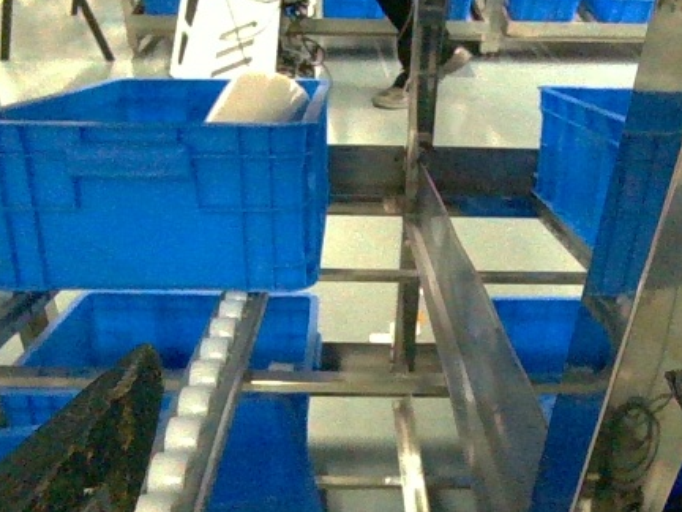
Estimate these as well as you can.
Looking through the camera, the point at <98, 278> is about 610 mm away.
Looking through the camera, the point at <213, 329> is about 574 mm away.
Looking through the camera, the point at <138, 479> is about 94 mm away.
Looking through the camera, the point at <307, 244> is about 617 mm away.
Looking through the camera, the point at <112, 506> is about 87 mm away.
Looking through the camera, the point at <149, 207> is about 582 mm away.
